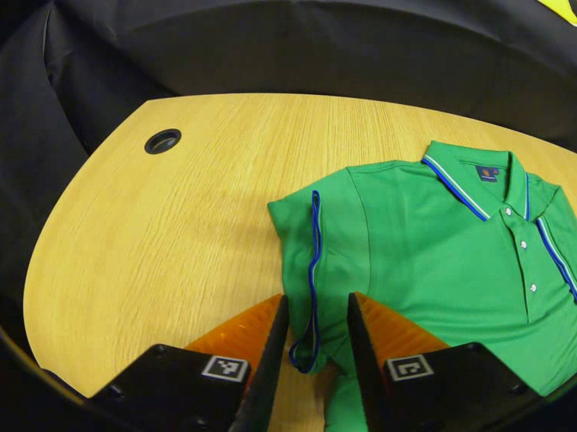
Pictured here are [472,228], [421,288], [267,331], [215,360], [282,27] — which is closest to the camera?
[215,360]

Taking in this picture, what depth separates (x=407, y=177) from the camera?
8.47 inches

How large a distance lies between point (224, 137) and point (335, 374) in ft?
0.947

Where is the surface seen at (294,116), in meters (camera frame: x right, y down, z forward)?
(0.005, -0.146, 0.291)

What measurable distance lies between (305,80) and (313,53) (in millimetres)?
52

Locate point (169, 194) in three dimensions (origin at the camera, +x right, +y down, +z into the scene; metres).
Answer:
(-0.119, -0.022, 0.221)

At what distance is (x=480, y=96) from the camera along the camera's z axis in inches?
9.86

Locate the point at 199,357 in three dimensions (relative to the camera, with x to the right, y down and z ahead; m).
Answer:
(-0.036, 0.061, 0.073)

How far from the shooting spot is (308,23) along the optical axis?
0.219 meters

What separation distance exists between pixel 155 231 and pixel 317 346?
16.8 centimetres

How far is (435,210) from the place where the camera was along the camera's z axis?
190 millimetres

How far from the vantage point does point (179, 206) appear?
0.698 feet

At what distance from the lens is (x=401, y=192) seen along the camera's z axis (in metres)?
0.205

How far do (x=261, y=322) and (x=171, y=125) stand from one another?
31.7 cm

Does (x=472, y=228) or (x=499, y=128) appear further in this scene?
(x=499, y=128)

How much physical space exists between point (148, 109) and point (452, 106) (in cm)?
51.6

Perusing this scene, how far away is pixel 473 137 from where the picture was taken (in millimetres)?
260

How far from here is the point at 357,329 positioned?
104 millimetres

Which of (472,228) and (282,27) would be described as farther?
(282,27)

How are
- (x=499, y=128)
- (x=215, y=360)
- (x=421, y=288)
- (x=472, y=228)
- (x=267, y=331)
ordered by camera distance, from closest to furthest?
(x=215, y=360) → (x=267, y=331) → (x=421, y=288) → (x=472, y=228) → (x=499, y=128)

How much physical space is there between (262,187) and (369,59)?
0.252 meters

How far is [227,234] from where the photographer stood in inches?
7.59
